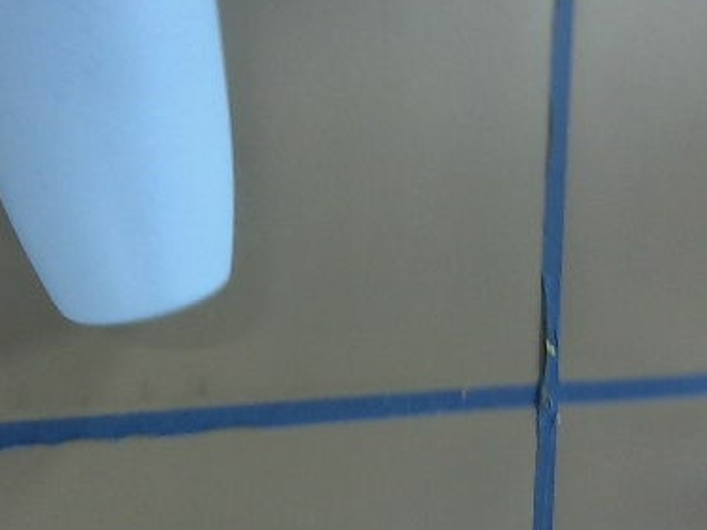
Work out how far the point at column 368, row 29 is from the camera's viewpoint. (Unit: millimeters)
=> 319 millimeters
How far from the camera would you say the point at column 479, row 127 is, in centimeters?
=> 34.3 centimeters
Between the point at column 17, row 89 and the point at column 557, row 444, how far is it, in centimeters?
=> 26.4 centimeters
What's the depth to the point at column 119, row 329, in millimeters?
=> 291 millimeters
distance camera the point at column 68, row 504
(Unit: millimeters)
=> 289 millimeters
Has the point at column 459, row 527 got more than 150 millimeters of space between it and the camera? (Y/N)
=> Y
